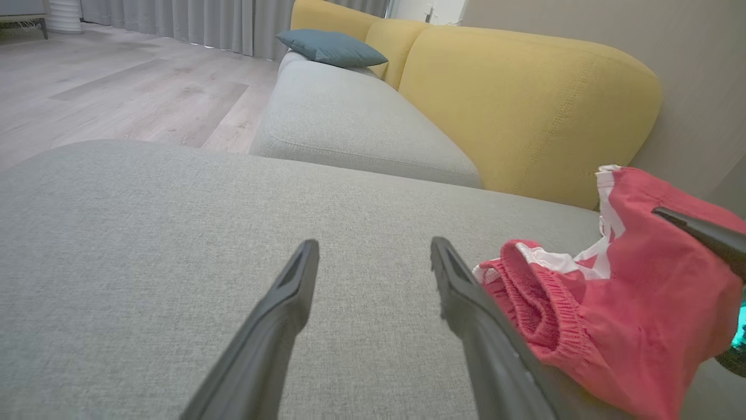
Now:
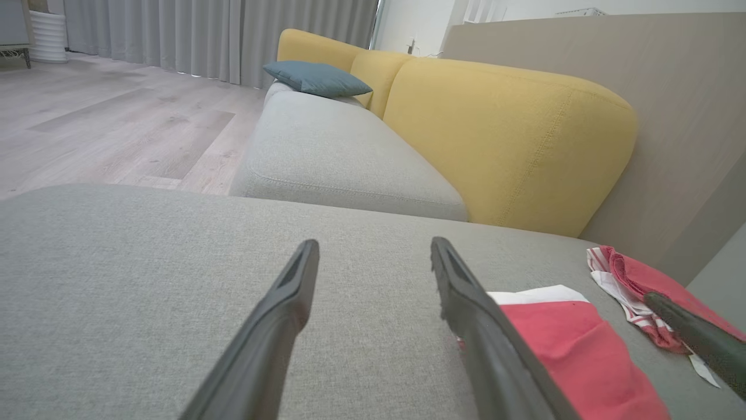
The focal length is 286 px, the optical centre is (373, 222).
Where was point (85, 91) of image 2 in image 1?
[102, 61]
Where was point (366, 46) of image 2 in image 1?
[382, 15]
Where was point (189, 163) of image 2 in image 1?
[205, 133]
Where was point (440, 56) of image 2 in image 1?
[460, 24]
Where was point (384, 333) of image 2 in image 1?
[399, 273]
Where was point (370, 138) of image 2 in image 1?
[385, 107]
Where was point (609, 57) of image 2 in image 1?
[637, 24]
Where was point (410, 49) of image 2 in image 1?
[428, 17]
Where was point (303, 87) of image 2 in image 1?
[317, 57]
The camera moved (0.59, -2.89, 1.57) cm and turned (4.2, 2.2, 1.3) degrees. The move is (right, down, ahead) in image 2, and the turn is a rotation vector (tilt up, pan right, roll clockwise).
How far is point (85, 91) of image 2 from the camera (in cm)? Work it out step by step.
Match in image 1: (102, 61)
Lens distortion: too large to triangulate
Depth by eye ~ 173.0 cm
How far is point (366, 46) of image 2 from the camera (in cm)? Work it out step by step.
Match in image 1: (382, 15)
Lens distortion: small
Corrected for the turn = (382, 15) rotated by (-4.2, -2.2, -1.3) degrees = (367, 45)
Shift in x = 367 - 366 = 1 px, too small to triangulate
Depth by eye ~ 334.1 cm
